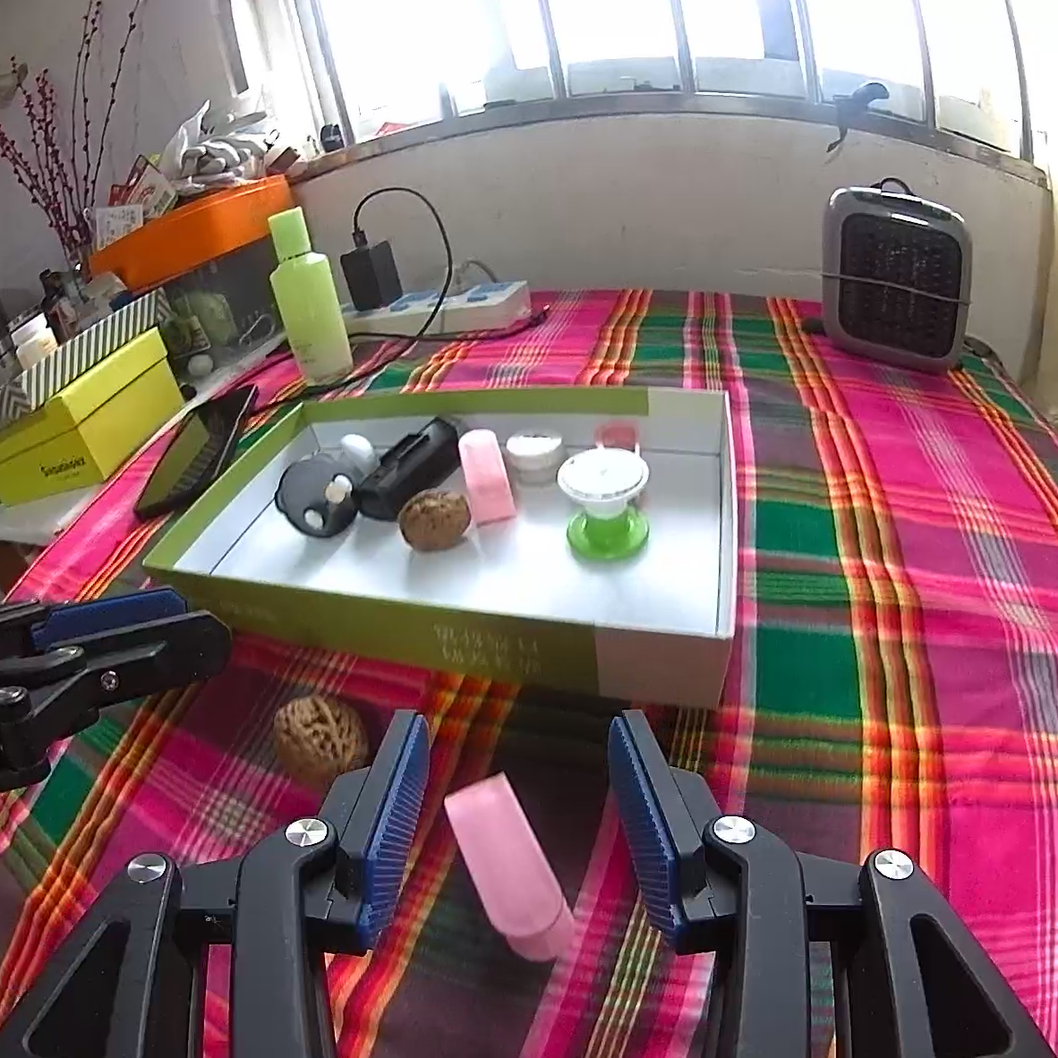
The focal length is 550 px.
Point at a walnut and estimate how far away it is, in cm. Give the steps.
Pixel: (435, 518)
Edges: (400, 530), (469, 510)
Size in the image = √((469 - 400)² + (530 - 510)²) = 72 px
True size ≈ 2.9 cm
Depth = focal length × true size / size in the image = 550 × 2.9 / 72 = 22.2 cm
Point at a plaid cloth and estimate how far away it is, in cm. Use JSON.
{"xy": [962, 680], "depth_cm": 14.4}
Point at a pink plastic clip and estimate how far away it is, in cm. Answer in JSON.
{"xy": [519, 894], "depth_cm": 11.1}
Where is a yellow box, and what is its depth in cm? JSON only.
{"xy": [87, 430], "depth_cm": 37.5}
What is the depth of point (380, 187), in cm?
54.6
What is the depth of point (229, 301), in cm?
54.2
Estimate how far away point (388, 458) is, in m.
0.260
